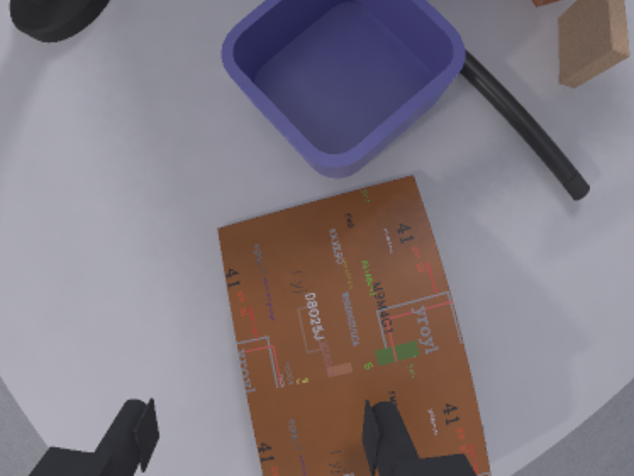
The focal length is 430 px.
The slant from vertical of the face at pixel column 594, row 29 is 0°.
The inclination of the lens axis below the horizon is 85°.
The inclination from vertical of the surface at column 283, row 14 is 0°.
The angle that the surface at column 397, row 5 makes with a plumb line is 0°.
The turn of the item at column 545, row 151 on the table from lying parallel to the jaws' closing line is 45°.
